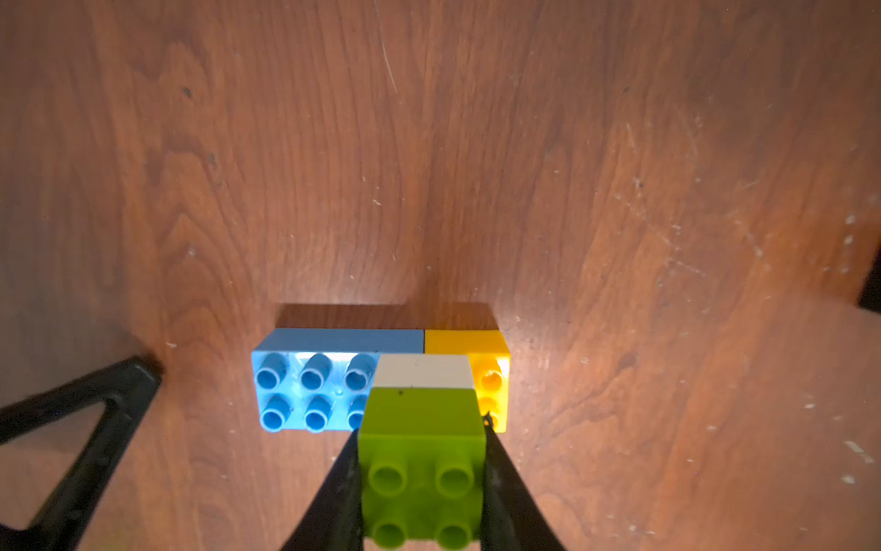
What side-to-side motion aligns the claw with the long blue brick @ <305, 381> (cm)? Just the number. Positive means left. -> 4.6
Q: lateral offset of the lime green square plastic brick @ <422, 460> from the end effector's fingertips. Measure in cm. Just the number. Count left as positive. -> 0.2
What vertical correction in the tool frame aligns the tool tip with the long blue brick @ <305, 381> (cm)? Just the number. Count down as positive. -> -0.5
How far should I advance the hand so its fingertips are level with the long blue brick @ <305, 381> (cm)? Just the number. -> 2.1
